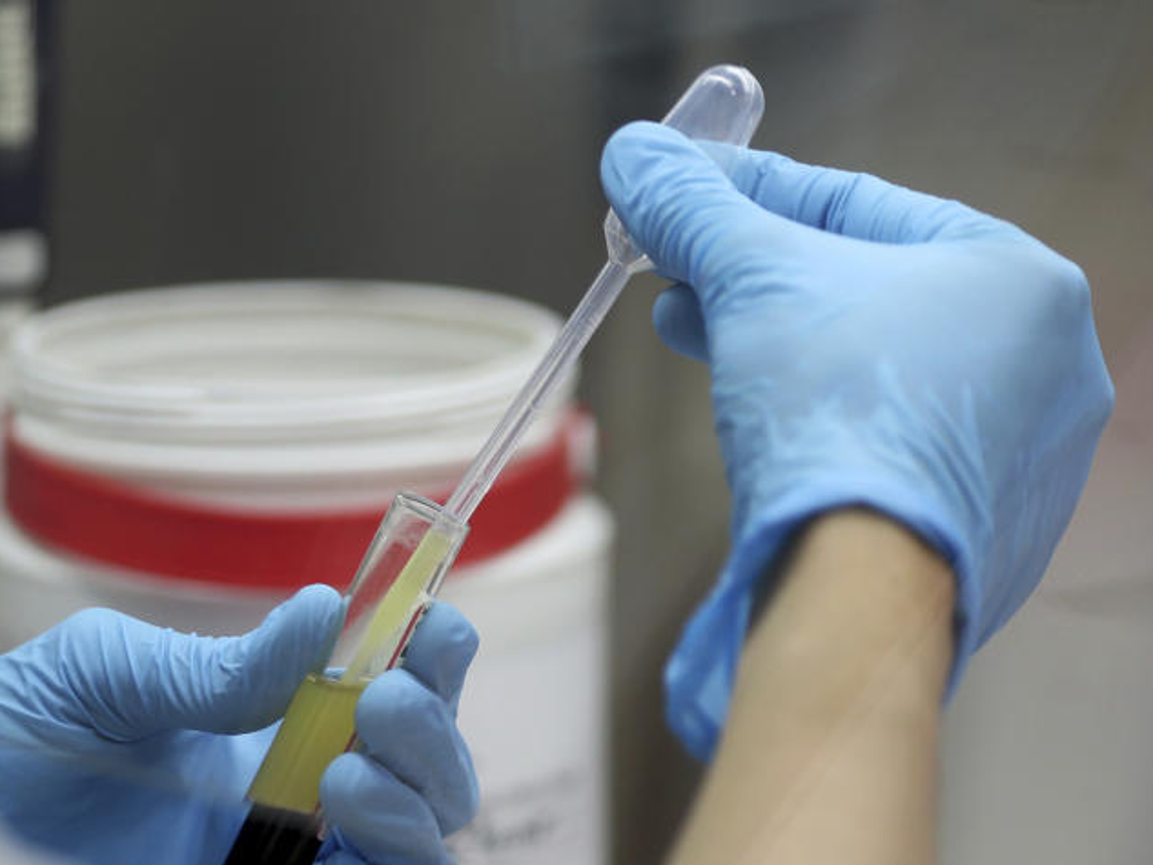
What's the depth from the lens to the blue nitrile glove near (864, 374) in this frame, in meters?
Approx. 0.580 m
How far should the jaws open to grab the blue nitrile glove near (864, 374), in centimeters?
Approx. 11.6 cm
